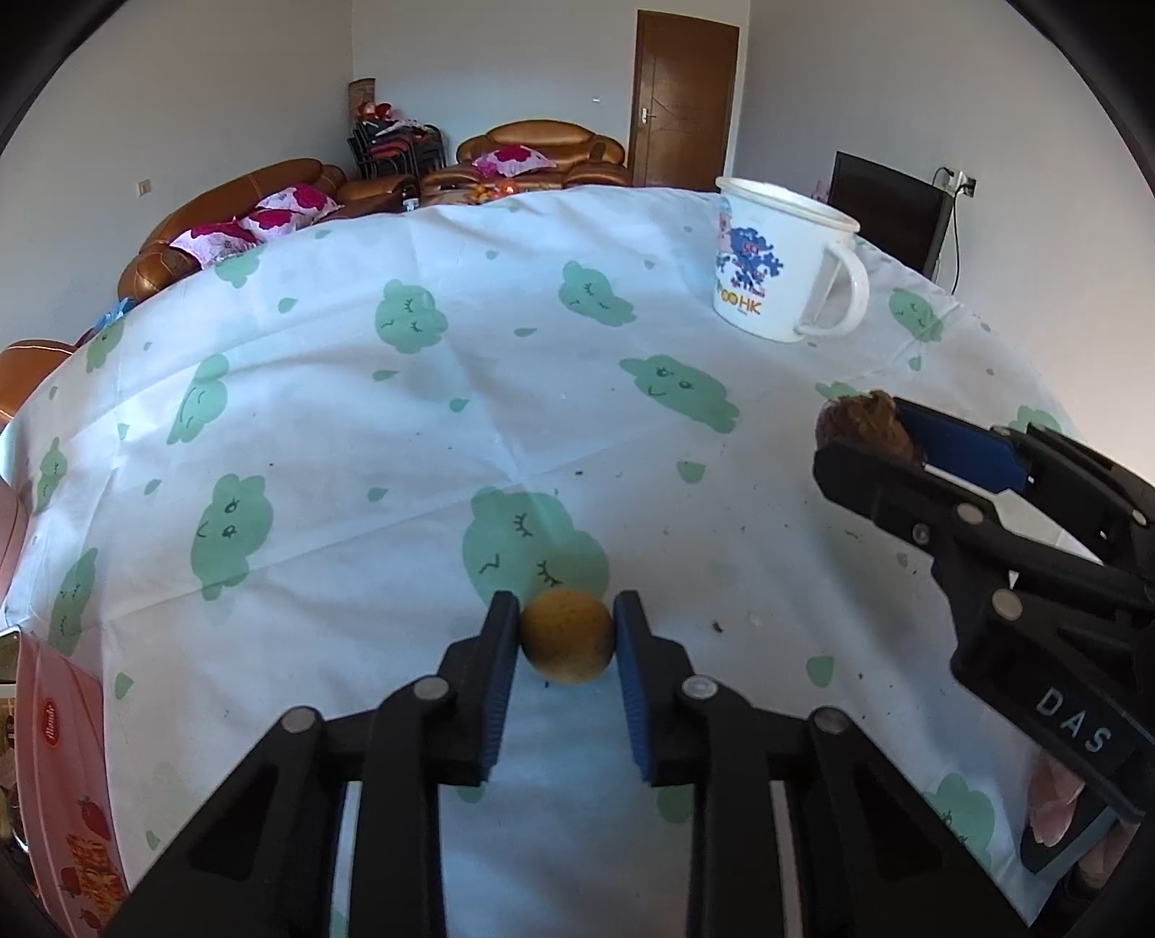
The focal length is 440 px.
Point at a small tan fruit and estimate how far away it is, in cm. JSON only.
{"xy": [567, 644], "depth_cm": 10.5}
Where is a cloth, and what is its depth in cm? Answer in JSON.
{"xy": [448, 433], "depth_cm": 18.4}
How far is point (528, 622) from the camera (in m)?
0.11
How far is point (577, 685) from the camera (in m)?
0.12
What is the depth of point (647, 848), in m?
0.09
